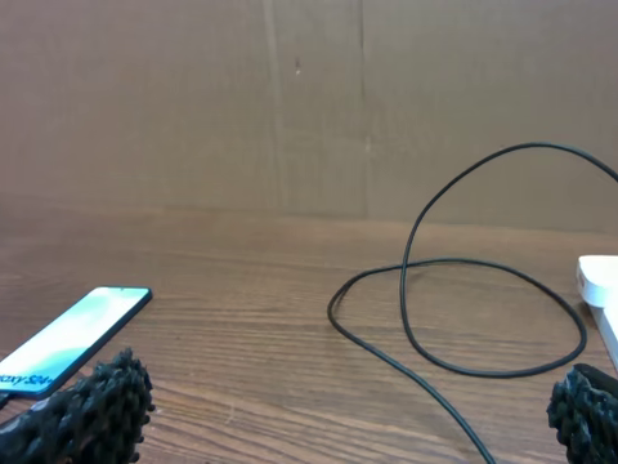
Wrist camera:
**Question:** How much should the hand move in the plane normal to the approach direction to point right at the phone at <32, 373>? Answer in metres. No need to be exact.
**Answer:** left: 0.29 metres and down: 0.20 metres

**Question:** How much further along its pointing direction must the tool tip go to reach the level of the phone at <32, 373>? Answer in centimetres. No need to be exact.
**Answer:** about 21 centimetres

